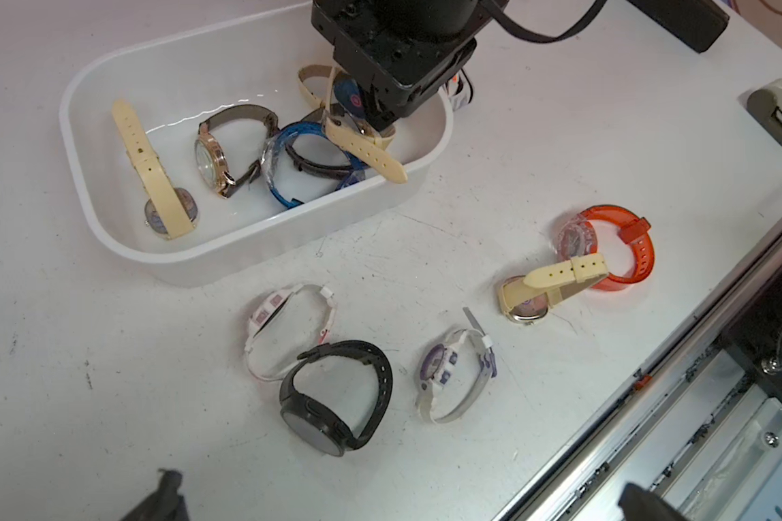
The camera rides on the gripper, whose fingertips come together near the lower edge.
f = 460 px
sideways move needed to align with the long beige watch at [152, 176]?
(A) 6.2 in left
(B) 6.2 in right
(A) 6.2 in left
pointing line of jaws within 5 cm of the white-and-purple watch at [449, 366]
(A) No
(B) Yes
(A) No
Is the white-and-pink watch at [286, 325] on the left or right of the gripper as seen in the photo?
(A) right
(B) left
(B) left
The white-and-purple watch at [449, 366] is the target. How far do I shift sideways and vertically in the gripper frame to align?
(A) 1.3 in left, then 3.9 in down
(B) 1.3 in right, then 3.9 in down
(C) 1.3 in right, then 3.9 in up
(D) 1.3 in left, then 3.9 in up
(B) 1.3 in right, then 3.9 in down
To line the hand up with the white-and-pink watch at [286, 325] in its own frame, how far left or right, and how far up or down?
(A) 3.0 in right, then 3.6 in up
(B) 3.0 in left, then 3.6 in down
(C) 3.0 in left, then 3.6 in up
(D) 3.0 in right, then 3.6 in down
(B) 3.0 in left, then 3.6 in down
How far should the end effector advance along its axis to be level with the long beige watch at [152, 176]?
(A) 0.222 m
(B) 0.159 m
(A) 0.222 m
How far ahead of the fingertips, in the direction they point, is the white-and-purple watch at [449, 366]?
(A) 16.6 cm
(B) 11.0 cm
(A) 16.6 cm
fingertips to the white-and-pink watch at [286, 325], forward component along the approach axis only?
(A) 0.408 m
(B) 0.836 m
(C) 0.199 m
(C) 0.199 m
